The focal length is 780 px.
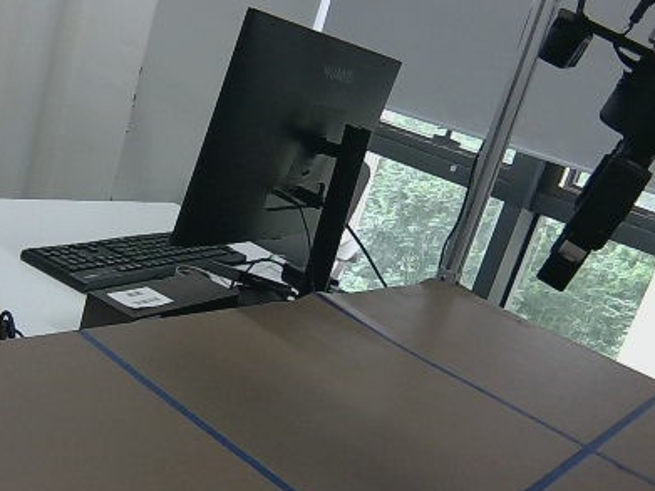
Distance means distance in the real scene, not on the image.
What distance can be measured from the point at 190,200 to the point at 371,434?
1.343ft

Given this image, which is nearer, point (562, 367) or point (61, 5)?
point (562, 367)

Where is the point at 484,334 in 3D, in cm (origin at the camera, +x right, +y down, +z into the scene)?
(23.3, 13.3, 118.2)

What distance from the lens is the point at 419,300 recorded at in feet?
4.079

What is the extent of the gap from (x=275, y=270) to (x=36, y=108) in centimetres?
137.2

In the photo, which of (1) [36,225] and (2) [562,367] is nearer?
(2) [562,367]

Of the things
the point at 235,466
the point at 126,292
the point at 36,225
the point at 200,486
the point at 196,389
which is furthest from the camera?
the point at 36,225

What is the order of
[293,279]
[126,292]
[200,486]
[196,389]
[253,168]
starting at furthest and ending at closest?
[293,279] > [253,168] > [126,292] > [196,389] > [200,486]

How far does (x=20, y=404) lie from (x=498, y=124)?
95.0cm

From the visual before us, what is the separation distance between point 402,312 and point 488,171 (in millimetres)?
324

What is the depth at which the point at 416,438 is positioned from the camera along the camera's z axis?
0.771m

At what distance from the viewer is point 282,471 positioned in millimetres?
629

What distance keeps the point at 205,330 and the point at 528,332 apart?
613 millimetres

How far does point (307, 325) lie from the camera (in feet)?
3.201

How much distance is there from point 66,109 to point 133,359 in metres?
1.897

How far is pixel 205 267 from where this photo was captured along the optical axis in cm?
134.7

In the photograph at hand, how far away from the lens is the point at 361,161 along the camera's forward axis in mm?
1198

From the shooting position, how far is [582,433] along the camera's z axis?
91.8cm

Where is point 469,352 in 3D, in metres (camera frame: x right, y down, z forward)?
(0.192, 0.146, 1.072)

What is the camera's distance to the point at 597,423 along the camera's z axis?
96.1 cm

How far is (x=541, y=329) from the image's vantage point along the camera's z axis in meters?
1.305

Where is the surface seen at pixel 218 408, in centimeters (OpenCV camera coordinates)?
(-9.9, 14.8, 69.7)

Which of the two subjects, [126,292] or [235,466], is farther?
[126,292]
